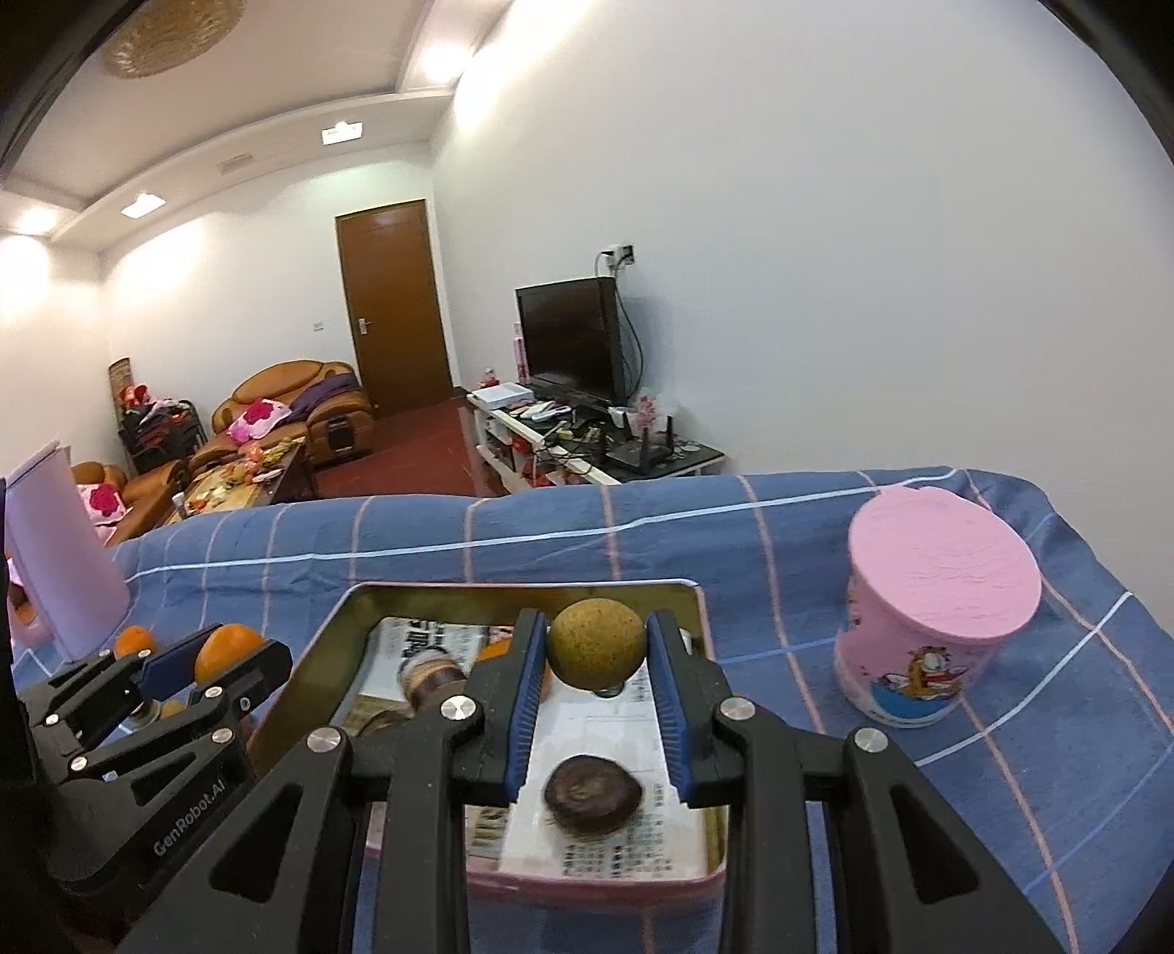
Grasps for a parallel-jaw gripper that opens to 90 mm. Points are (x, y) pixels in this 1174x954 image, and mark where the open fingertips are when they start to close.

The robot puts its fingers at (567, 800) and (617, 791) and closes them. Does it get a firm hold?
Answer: No

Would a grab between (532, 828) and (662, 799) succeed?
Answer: Yes

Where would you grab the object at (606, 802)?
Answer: [[524, 815], [666, 791]]

